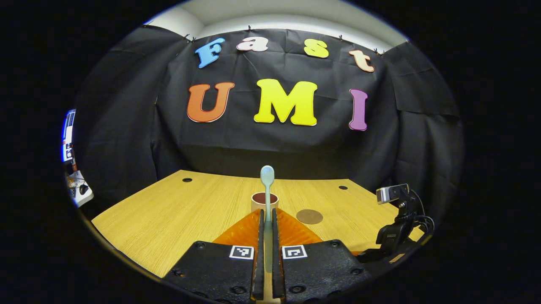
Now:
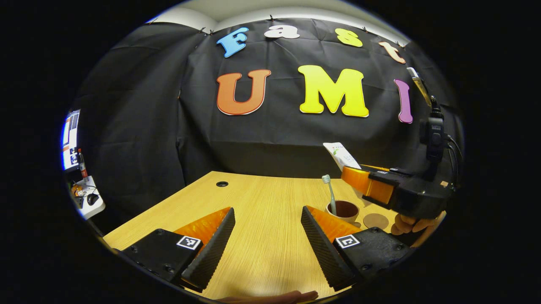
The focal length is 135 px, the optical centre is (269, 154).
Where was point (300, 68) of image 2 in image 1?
[258, 82]
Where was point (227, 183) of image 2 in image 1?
[191, 179]
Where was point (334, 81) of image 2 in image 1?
[287, 93]
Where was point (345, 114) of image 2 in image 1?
[293, 123]
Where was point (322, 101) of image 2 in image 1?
[274, 112]
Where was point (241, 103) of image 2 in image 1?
[206, 112]
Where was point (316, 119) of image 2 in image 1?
[267, 127]
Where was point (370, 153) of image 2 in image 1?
[318, 157]
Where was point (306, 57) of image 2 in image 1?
[266, 70]
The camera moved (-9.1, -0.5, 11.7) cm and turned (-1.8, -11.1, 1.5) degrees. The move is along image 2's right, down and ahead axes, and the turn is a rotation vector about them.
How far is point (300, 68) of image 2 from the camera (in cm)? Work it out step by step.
Same point in image 1: (258, 82)
Lens distortion: too large to triangulate
Depth ≈ 53.1 cm
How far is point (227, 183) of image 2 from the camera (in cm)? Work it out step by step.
Same point in image 1: (191, 179)
Lens distortion: too large to triangulate
Depth ≈ 51.2 cm
